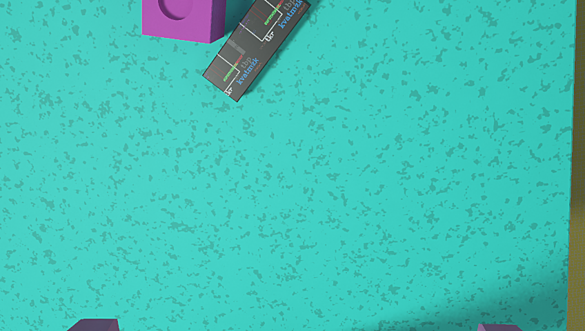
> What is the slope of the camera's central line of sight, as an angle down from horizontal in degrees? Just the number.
68
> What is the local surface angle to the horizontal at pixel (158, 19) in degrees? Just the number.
0
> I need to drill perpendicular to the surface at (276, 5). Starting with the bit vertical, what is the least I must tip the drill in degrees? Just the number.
0
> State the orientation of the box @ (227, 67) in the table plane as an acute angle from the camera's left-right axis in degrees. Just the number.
52
